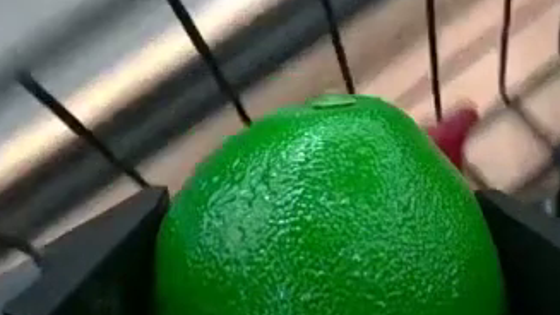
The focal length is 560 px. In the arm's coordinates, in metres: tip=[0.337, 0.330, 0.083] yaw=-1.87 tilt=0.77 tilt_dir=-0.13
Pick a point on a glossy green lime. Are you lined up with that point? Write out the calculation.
Glossy green lime: pixel (329, 302)
Going straight down, the gripper lands at: (332, 215)
Gap right in the image ≈ 0.002 m
Gap up in the image ≈ -0.019 m
Image right, in the arm's axes = (cos(yaw), sin(yaw)) = (cos(-1.87), sin(-1.87)) = (-0.295, -0.956)
Image up, in the arm's axes = (-sin(yaw), cos(yaw)) = (0.956, -0.295)
Move = gap right · image right + gap up · image up = 0.002 · (-0.295, -0.956) + (-0.019) · (0.956, -0.295) = (-0.019, 0.004) m
Goal = tip + move = (0.337, 0.330) + (-0.019, 0.004) = (0.318, 0.334) m
Length of the move = √((-0.019)² + 0.004²) = 0.019 m
Lined up (within 0.02 m)? 0.019 < 0.02, so yes
